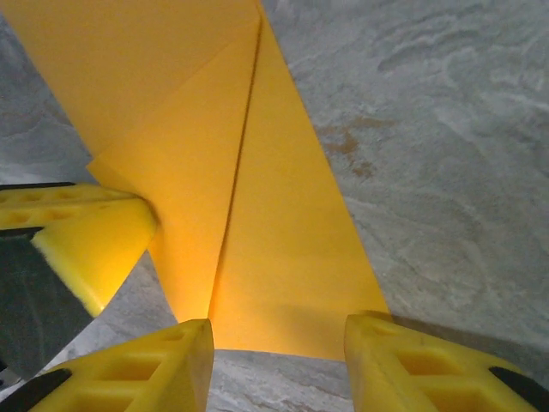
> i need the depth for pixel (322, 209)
3.5 inches
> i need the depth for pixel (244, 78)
3.3 inches
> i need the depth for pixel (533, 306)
2.8 inches
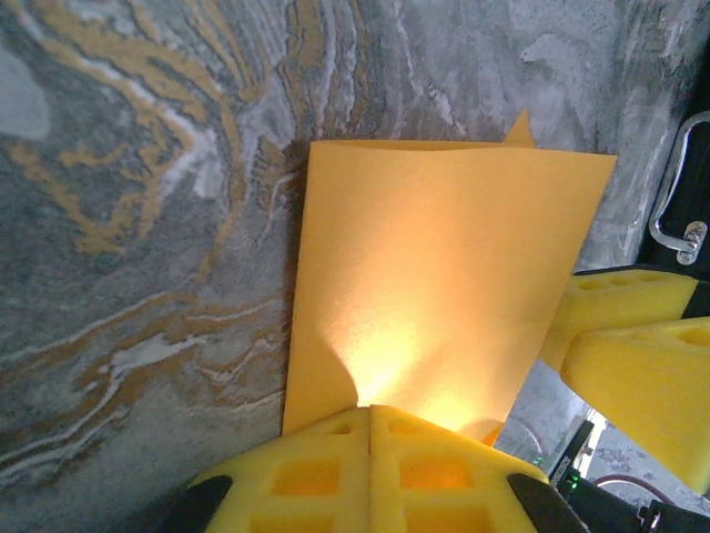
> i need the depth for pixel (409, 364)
3.8 inches
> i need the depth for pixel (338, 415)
3.3 inches
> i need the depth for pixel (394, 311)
3.3 inches
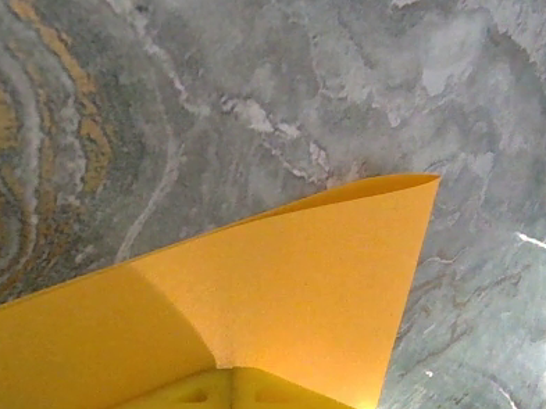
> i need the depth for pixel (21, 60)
1.9 inches
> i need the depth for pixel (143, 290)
2.8 inches
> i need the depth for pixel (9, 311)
2.2 inches
